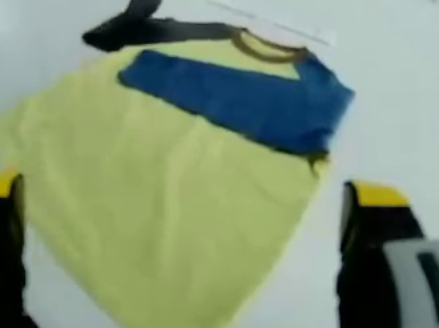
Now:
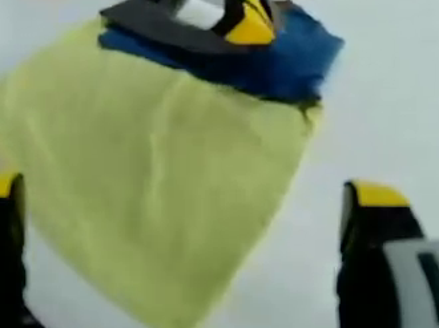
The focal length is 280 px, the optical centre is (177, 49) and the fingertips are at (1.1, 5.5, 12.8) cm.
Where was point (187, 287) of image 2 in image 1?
[192, 319]
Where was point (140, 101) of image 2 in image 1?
[156, 142]
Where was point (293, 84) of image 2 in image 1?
[303, 136]
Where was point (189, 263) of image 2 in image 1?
[195, 297]
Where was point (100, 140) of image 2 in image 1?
[116, 177]
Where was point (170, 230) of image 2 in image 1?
[179, 266]
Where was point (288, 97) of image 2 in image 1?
[297, 149]
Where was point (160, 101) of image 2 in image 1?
[176, 143]
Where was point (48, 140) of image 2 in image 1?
[63, 171]
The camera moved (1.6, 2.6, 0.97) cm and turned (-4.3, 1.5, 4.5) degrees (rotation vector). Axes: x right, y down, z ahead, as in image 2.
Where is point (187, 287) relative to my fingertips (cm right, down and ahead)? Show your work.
Match in image 1: (192, 319)
Lens distortion: too large to triangulate
Depth by eye: about 14.1 cm
Right of the camera: about 0.7 cm
Down from the camera: about 16.5 cm
From the fingertips = (right, down, depth) - fingertips = (0.7, 16.5, 14.1) - (1.1, 5.5, 12.8) = (-0.4, 11.0, 1.3) cm
Between the fingers? no
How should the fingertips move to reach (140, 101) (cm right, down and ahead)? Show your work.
Match in image 1: (156, 142)
Lens distortion: too large to triangulate
Depth by eye: about 29.3 cm
Right of the camera = (x - centre x) * depth / focal length = (140 - 177) * 29.3 / 280 = -3.9 cm
Down from the camera = (y - centre y) * depth / focal length = (101 - 49) * 29.3 / 280 = 5.4 cm
From the fingertips = (right, down, depth) - fingertips = (-3.9, 5.4, 29.3) - (1.1, 5.5, 12.8) = (-5.0, -0.1, 16.5) cm
Between the fingers? no
